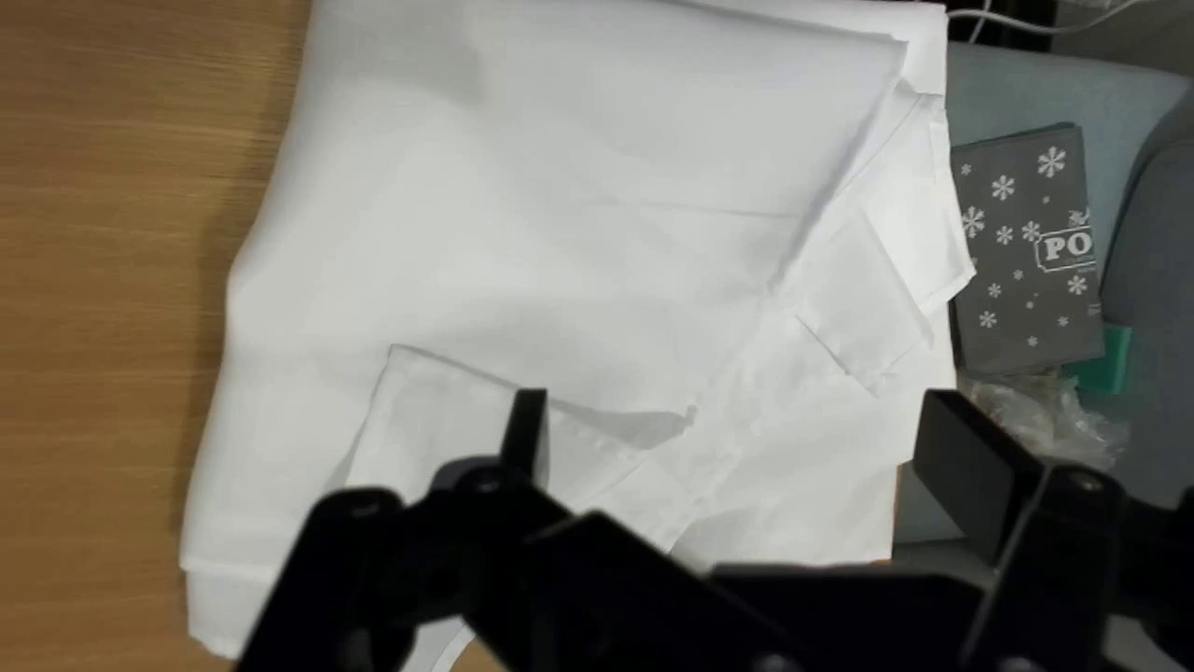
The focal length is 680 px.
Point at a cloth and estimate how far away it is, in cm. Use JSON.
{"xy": [522, 234], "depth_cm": 36.4}
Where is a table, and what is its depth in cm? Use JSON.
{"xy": [104, 328], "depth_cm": 35.8}
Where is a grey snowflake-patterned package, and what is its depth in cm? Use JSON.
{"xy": [1026, 261], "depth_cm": 81.6}
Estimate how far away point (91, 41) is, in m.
0.334
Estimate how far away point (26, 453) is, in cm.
36.1
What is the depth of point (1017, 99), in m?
0.790
